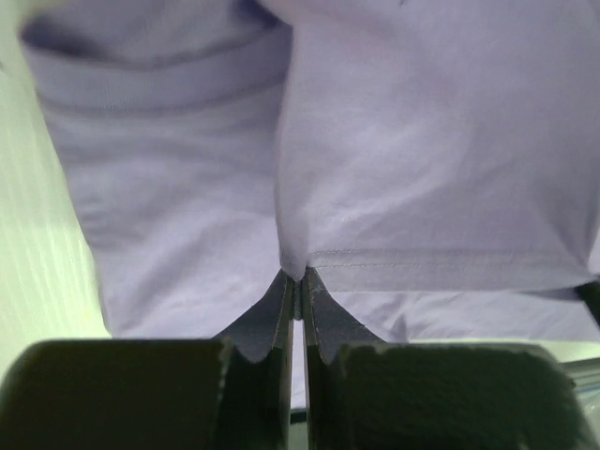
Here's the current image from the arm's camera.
[request] For this photo, is the spot at (285, 436) or the spot at (201, 57) closer to the camera?
[reply] spot at (285, 436)
[request] For this photo, is the spot at (94, 126) or the spot at (202, 309) closer to the camera?
[reply] spot at (94, 126)
[request] For this photo, is the spot at (515, 204) or the spot at (568, 353) closer to the camera?
[reply] spot at (515, 204)
[request] In the actual world, the spot at (285, 436) is how far from the spot at (202, 337), in millimetres?
[reply] 182
[request] How far away does the spot at (202, 337) sit from the point where this was shot, in millimetres?
[reply] 241
